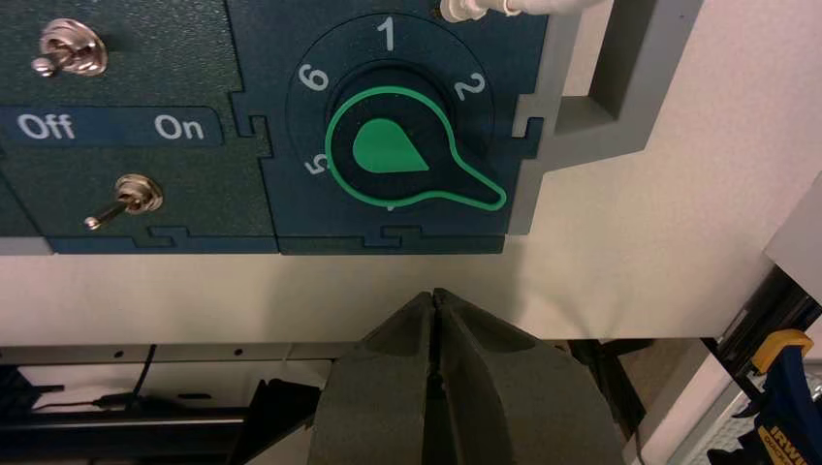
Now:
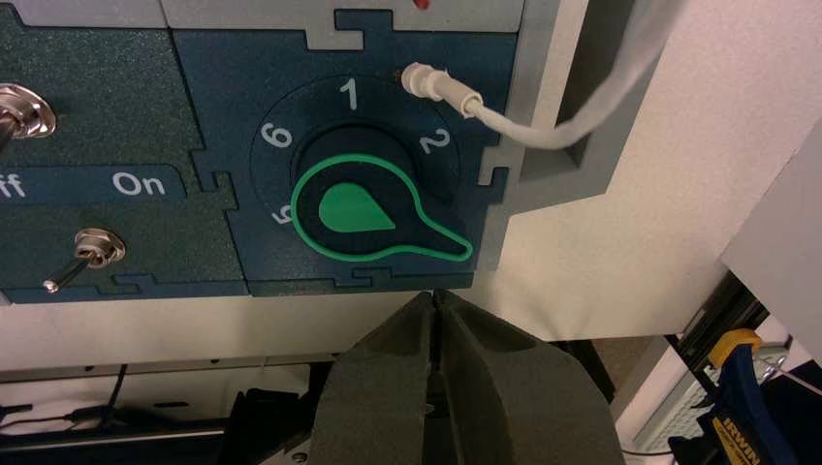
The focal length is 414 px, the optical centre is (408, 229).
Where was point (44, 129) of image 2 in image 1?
[95, 66]
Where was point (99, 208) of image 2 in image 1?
[140, 153]
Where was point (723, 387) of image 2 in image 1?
[769, 392]
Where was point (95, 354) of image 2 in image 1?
[125, 331]
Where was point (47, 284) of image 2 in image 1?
[89, 221]
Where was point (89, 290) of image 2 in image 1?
[126, 241]
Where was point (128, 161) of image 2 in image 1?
[170, 102]
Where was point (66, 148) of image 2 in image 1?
[114, 88]
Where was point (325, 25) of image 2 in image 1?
out of view
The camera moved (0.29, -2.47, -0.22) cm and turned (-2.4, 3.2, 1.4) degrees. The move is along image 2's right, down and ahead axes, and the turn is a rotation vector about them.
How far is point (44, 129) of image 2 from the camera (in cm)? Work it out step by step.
Same point in image 1: (95, 66)
Lens distortion: small
Without the rotation = (95, 66) rotated by (2.4, -3.2, -1.4) degrees = (46, 46)
Parallax in y = 46 - 129 = -83 px
Pixels from centre = 46 - 229 = -183 px
Depth = (focal length * move down - pixels from centre * move ahead) / parallax = (414 * (-2.47) - (-183) * (-0.22)) / (-83) = (-1022.58 - 40.26) / (-83) = -1062.84 / (-83) = 12.8 cm
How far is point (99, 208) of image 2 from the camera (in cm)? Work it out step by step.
Same point in image 1: (140, 153)
Lens distortion: small
Without the rotation = (140, 153) rotated by (2.4, -3.2, -1.4) degrees = (101, 139)
Parallax in y = 139 - 208 = -69 px
Pixels from centre = 139 - 229 = -90 px
Depth = (focal length * move down - pixels from centre * move ahead) / parallax = (414 * (-2.47) - (-90) * (-0.22)) / (-69) = (-1022.58 - 19.8) / (-69) = -1042.38 / (-69) = 15.1 cm
